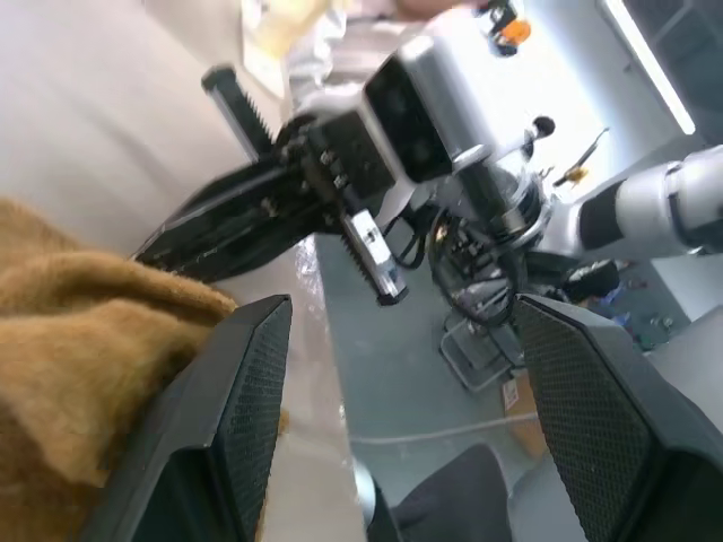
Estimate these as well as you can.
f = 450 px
Guess how far the spot at pixel (296, 442) is from the lens. I need it in cm.

16.5 centimeters

Which is farther out, the spot at pixel (87, 123) or the spot at pixel (203, 366)?

the spot at pixel (87, 123)

So how far away from us is the spot at pixel (57, 509) in this picture in cm?

6.9 centimeters

Need depth of the spot at pixel (101, 338) from the camera. I need it in cm.

6.5 centimeters

Say which is nearer to the lens: the spot at pixel (77, 272) or the spot at pixel (364, 168).

the spot at pixel (77, 272)

What is the direct line distance between the spot at pixel (364, 168) and the spot at pixel (87, 123) in cm?

10.9 centimeters

Using depth, how far is the spot at pixel (57, 509) from the spot at pixel (296, 442) in cm?

10.2 centimeters

